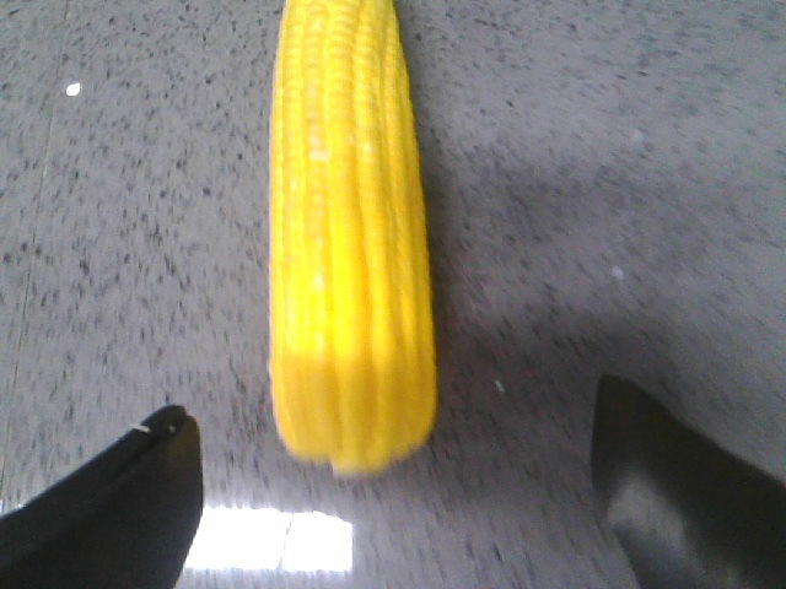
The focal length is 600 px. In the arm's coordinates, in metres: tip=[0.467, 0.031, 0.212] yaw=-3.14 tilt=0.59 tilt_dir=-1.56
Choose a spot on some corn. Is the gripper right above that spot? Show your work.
Corn: pixel (353, 373)
Going straight down, the gripper lands at: (405, 438)
Gap right in the image ≈ -0.013 m
Gap up in the image ≈ 0.017 m
Image right, in the arm's axes = (cos(yaw), sin(yaw)) = (cos(-3.14), sin(-3.14)) = (-1.000, -0.002)
Image up, in the arm's axes = (-sin(yaw), cos(yaw)) = (0.002, -1.000)
Move = gap right · image right + gap up · image up = -0.013 · (-1.000, -0.002) + 0.017 · (0.002, -1.000) = (0.013, -0.017) m
Target = tip + move = (0.467, 0.031) + (0.013, -0.017) = (0.480, 0.014) m
Distance to move = √(0.013² + (-0.017)²) = 0.021 m
Lined up (within 0.02 m)? 0.021 ≥ 0.02, so no
